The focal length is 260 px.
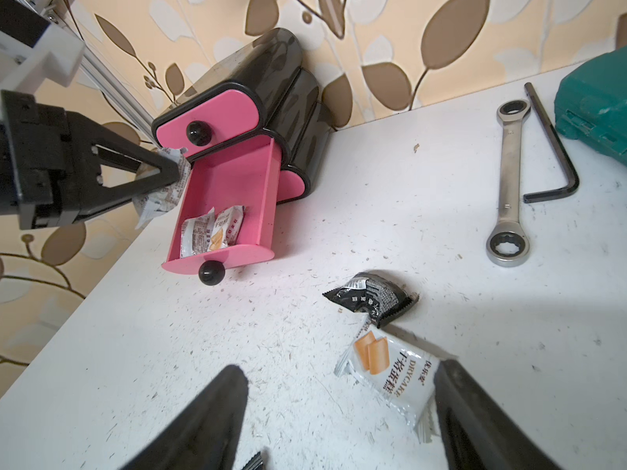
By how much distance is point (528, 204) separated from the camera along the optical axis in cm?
24.2

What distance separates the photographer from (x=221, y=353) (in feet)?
1.071

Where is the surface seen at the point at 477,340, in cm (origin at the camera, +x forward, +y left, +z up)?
(20.0, -13.1, -7.9)

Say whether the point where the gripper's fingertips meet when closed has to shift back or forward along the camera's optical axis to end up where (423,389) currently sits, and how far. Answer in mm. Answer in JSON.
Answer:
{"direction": "forward", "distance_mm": 94}

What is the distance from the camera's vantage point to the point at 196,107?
0.358 meters

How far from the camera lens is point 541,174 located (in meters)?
0.252

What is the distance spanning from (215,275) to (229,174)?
165mm

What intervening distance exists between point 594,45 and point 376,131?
0.302 meters

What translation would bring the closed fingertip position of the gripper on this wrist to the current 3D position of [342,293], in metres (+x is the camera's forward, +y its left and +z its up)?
(0.159, -0.020, -0.003)

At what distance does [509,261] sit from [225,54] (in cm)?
58.1

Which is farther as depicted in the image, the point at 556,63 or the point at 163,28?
the point at 163,28

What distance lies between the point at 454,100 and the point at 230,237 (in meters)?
0.400

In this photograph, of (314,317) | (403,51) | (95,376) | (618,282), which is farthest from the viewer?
(95,376)

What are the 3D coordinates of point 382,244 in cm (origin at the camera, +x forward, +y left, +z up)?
(30.4, -8.3, -1.0)

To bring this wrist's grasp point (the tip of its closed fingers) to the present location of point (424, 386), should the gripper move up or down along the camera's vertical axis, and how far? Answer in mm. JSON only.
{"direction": "down", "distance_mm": 56}

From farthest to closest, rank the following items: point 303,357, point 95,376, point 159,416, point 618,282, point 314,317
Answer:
point 95,376 → point 159,416 → point 314,317 → point 303,357 → point 618,282

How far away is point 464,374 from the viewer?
8.3cm

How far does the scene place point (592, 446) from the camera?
140 millimetres

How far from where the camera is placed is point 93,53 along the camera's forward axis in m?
0.651

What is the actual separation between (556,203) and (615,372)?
138 millimetres

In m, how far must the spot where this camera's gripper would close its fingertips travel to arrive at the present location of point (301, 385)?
0.178

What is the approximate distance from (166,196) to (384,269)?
0.230 metres

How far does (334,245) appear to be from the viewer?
34.2 centimetres

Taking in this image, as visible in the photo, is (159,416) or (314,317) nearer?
(314,317)

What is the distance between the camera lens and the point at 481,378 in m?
0.185

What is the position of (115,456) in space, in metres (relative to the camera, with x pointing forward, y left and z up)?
(0.313, 0.215, -0.227)
